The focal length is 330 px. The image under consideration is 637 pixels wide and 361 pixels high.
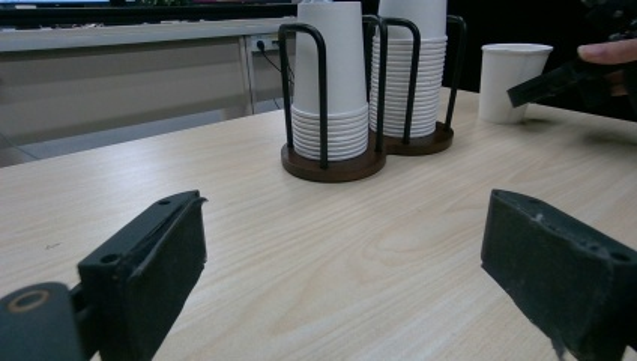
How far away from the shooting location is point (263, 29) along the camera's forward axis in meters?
1.465

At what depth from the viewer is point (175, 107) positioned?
1479 millimetres

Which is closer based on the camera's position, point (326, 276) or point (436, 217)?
point (326, 276)

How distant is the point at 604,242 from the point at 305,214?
19.9 cm

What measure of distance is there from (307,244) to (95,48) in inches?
56.50

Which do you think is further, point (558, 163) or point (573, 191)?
point (558, 163)

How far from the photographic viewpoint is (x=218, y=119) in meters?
1.599

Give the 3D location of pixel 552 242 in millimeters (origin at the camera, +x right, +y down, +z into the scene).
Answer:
(50, 13, 69)

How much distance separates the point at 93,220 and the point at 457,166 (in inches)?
12.55

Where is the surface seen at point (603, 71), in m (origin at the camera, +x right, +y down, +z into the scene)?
(0.278, -0.107, 0.317)

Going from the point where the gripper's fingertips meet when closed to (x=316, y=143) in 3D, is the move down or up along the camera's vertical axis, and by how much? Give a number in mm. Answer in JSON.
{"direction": "up", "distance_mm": 42}

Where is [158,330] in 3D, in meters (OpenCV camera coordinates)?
(-0.034, 0.031, 0.068)

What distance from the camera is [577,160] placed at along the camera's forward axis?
1.056 ft

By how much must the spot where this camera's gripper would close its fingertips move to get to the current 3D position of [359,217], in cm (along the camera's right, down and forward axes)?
(2.1, 2.0, 13.1)

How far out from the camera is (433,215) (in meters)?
0.243

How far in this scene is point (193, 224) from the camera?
0.087 meters

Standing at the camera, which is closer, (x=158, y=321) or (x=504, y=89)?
(x=158, y=321)

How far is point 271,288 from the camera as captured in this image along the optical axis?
7.28 inches

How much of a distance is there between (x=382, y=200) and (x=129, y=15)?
99.9 cm

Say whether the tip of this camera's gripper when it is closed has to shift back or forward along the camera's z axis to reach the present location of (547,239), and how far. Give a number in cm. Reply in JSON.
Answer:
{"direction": "back", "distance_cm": 4.3}

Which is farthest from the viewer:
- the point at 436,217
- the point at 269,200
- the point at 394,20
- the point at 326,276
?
the point at 394,20

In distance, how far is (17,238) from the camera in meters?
0.231

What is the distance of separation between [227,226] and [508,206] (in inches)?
7.70

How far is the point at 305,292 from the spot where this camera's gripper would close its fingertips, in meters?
0.089

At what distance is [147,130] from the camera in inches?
57.35

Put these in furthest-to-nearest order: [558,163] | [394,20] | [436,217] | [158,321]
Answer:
[558,163]
[394,20]
[436,217]
[158,321]

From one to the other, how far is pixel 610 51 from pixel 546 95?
61 millimetres
